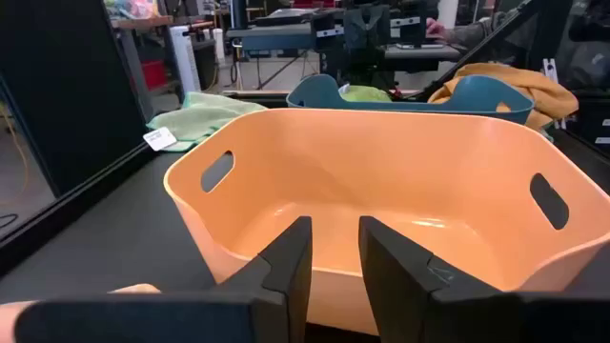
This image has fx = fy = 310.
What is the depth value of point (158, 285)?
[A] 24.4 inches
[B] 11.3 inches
B
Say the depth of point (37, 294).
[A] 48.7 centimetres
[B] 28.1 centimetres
B
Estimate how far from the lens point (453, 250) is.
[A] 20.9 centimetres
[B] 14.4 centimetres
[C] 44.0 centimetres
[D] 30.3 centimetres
D
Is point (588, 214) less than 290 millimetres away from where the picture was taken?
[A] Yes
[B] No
A
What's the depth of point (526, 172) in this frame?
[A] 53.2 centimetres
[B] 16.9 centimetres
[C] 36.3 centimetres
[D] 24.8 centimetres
D
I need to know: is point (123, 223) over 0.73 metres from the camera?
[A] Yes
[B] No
B
